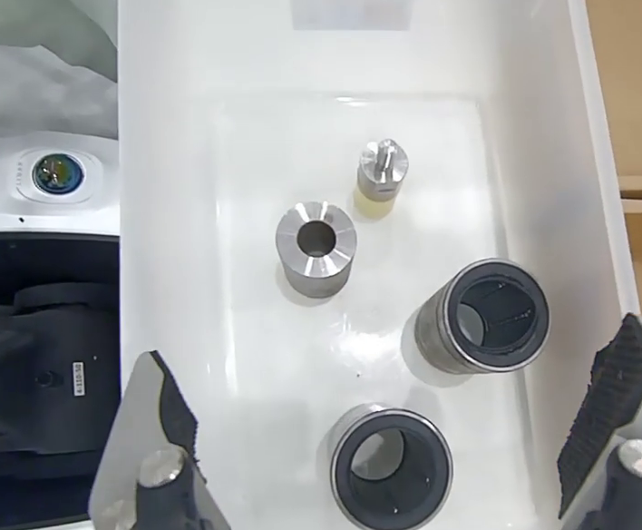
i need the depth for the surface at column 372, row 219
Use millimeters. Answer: 270mm or so.
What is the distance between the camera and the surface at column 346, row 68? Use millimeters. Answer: Close to 270mm.
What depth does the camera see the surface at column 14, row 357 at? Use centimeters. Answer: Approximately 57cm.
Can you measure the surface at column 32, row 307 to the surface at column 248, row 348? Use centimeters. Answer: They're about 47cm apart.
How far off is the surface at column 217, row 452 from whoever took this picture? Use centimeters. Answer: Estimated at 24cm.
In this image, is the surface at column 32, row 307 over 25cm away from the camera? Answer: Yes.
